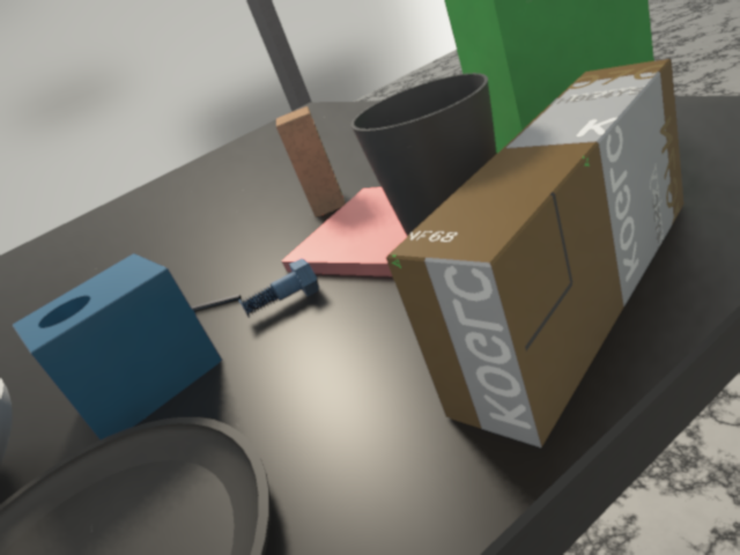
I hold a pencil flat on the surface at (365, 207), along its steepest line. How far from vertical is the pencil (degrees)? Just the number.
90
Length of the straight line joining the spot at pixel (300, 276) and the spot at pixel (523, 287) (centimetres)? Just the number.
17.6
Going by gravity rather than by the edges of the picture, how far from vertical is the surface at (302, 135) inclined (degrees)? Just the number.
0
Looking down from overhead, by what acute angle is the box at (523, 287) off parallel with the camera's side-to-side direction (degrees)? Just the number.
50
